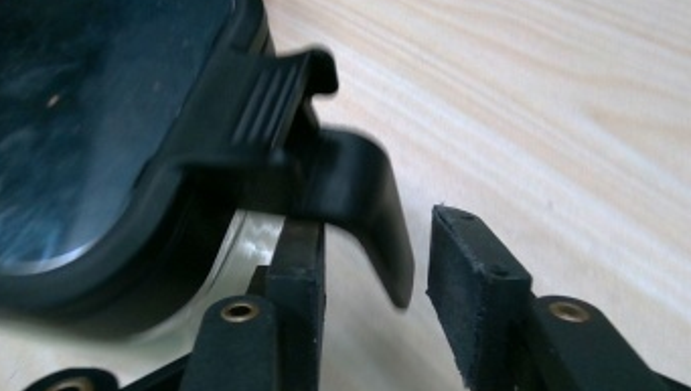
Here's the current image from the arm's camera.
Of the surface at (681, 102) and the surface at (448, 246), the one with the larger depth is the surface at (681, 102).
Of the surface at (566, 349) and the surface at (663, 144), the one with the larger depth is the surface at (663, 144).
Of the surface at (479, 167) and the surface at (645, 280), the one with the larger depth is the surface at (479, 167).
The camera is separated from the surface at (270, 345) by 6.1cm.
Taking depth into account, the surface at (566, 349) and the surface at (270, 345) are 4.1cm apart.
